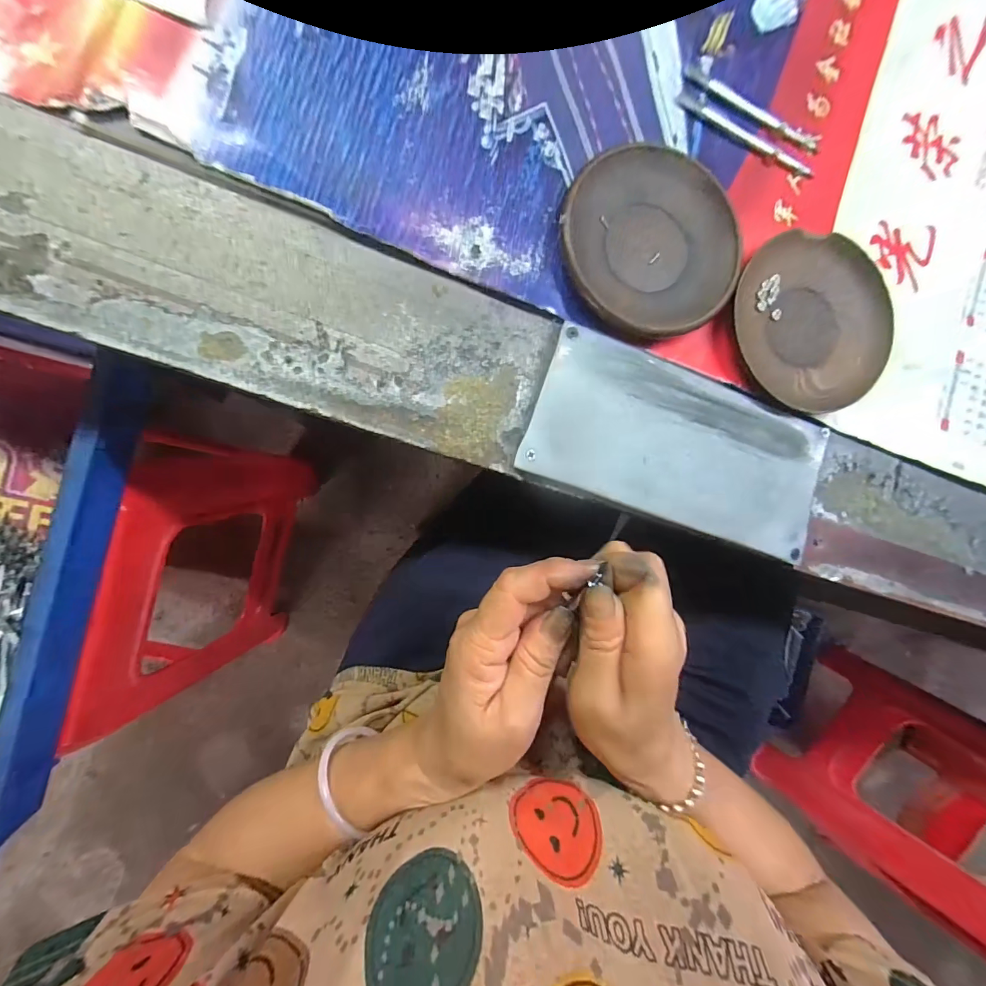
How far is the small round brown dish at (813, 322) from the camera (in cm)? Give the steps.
Edge pixels: (808, 232), (808, 415)
Real size ≈ 12.3 cm
Size in the image = 415 - 232 = 183 px
Focal length ≈ 420 px
Distance from the camera = focal length * real size / size in the image = 420 * 12.3 / 183 = 28.2 cm
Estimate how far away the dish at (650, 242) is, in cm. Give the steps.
Edge pixels: (650, 144), (650, 340)
Real size ≈ 12.2 cm
Size in the image = 340 - 144 = 196 px
Distance from the camera = focal length * real size / size in the image = 420 * 12.2 / 196 = 26.1 cm
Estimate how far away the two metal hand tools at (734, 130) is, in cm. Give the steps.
Edge pixels: (678, 94), (812, 173)
Real size ≈ 10.3 cm
Size in the image = sqrt((812 - 678)^2 + (173 - 94)^2) = 156 px
Distance from the camera = focal length * real size / size in the image = 420 * 10.3 / 156 = 27.7 cm
